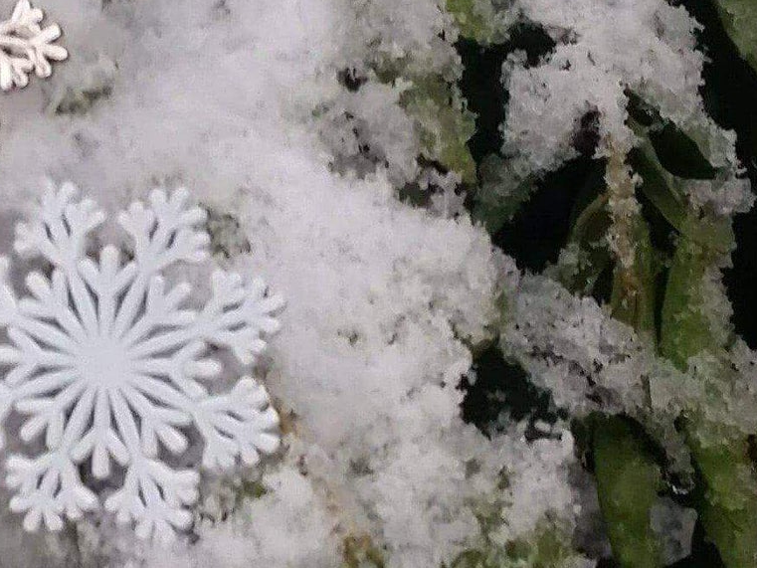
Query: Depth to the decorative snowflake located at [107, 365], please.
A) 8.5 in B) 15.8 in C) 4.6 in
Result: A
